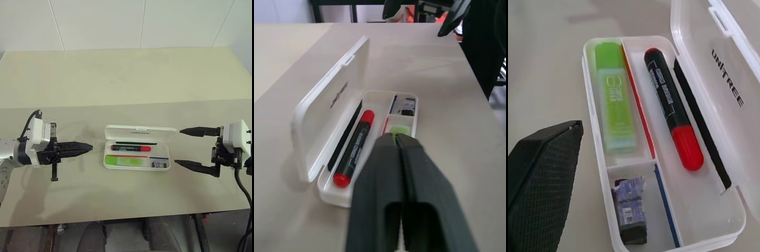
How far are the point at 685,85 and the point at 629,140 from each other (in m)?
0.083

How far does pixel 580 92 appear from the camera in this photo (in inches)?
10.72

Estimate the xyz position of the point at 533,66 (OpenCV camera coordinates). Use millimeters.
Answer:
(-91, -54, 281)

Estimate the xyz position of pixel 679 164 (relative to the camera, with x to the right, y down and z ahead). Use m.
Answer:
(0.035, 0.030, 0.233)

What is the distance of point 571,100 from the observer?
26.6 cm

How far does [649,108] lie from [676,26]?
9.2cm

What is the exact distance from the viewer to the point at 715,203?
0.702ft

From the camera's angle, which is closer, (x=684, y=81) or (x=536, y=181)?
(x=536, y=181)

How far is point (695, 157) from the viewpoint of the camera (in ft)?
0.731

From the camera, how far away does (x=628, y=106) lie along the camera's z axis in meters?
0.244

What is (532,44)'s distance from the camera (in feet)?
0.978

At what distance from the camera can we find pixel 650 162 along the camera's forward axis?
0.222m

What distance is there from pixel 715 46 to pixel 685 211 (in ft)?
0.402

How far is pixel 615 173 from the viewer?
0.224 metres

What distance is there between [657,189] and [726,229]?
5.5cm

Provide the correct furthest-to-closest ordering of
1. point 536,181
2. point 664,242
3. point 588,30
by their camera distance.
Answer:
1. point 588,30
2. point 664,242
3. point 536,181

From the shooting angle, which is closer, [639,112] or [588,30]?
[639,112]

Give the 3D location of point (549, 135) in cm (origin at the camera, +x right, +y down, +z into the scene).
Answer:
(-2.2, 0.2, 8.4)

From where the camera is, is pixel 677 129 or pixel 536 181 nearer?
pixel 536 181

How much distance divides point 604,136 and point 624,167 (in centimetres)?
2.8

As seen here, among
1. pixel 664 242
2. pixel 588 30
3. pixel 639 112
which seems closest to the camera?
pixel 664 242

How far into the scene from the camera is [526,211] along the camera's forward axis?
0.214 feet

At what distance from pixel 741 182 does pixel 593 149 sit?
0.377 ft
